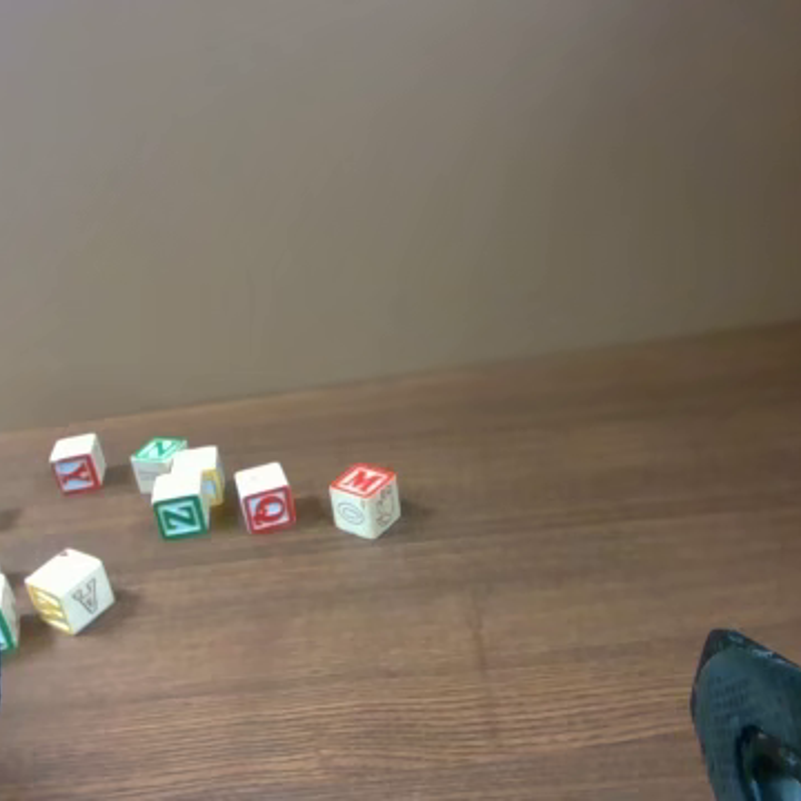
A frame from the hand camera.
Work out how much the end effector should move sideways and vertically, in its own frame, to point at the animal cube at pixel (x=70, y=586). left by 14.8 centimetres, then down by 17.8 centimetres
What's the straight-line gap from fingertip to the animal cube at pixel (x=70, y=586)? 32.8 centimetres
